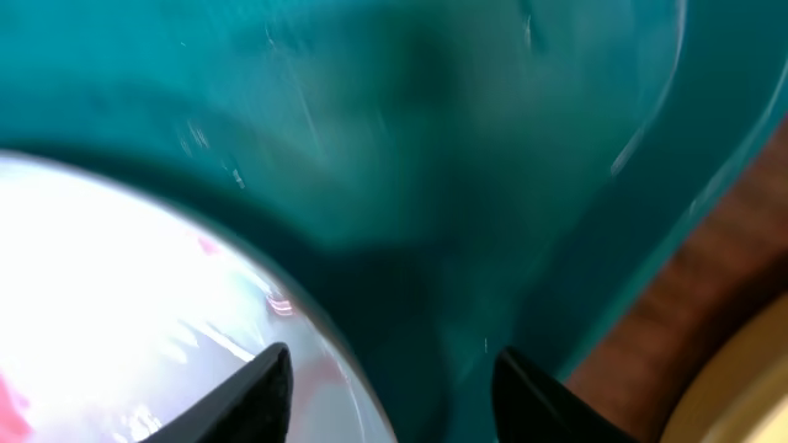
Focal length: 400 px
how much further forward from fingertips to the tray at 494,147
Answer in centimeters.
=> Roughly 2.4 cm ahead of the tips.
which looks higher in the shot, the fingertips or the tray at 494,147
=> The tray at 494,147 is higher in the shot.
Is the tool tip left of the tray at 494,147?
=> Yes.
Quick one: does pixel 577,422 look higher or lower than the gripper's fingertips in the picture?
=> In the picture, pixel 577,422 appears lower than the gripper's fingertips.
